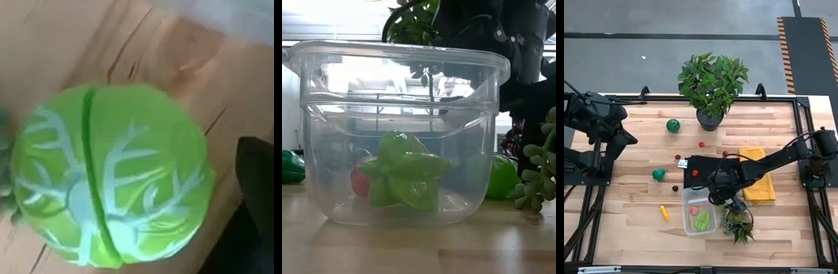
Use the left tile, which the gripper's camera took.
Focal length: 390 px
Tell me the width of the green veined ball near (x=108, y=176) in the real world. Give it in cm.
I'd estimate 5.1 centimeters.
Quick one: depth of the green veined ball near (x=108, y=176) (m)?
Estimated at 0.089 meters.
